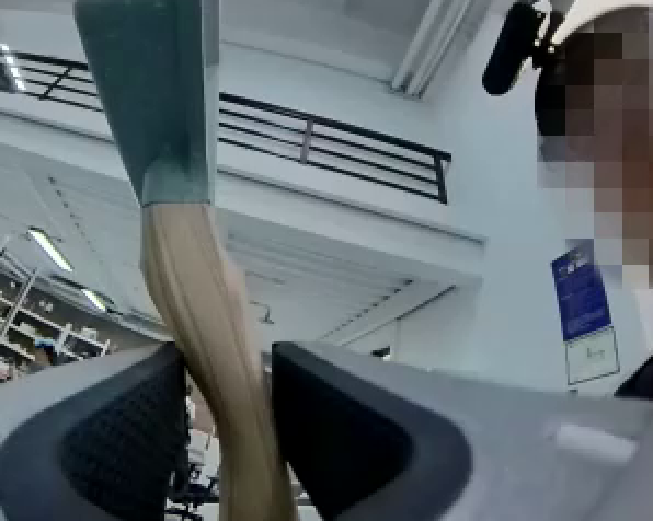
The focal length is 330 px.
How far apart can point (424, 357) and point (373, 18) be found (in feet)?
12.377

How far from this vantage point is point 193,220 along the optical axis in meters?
0.087

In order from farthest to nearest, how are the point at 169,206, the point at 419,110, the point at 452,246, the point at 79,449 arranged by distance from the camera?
1. the point at 419,110
2. the point at 452,246
3. the point at 169,206
4. the point at 79,449

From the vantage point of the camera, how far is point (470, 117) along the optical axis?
9.946ft

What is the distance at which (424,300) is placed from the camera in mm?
3201

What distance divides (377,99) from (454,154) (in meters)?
0.987

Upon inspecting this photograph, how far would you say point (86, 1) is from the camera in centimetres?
4.6

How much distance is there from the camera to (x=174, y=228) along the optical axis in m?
0.085

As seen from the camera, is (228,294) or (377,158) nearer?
(228,294)

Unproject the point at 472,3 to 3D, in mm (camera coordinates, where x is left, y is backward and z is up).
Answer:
(-1615, -2678, 2384)

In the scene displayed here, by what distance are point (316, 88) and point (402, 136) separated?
3.316 feet

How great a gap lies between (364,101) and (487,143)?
1.298 m

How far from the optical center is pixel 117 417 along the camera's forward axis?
64mm

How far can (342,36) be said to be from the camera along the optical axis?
3662 mm

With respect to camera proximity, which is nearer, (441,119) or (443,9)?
(443,9)

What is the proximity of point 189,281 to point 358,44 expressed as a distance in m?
4.580

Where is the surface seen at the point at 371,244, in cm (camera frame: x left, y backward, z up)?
(-30.2, -229.7, 10.6)

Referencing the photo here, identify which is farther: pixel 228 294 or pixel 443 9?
pixel 443 9

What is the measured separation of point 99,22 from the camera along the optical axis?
51 mm

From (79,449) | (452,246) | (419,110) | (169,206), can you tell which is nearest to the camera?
(79,449)

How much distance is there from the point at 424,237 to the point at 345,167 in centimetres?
81.9

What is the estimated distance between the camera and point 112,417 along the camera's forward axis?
62 millimetres

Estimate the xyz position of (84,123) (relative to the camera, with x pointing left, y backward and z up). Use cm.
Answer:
(163.5, -171.4, 89.9)
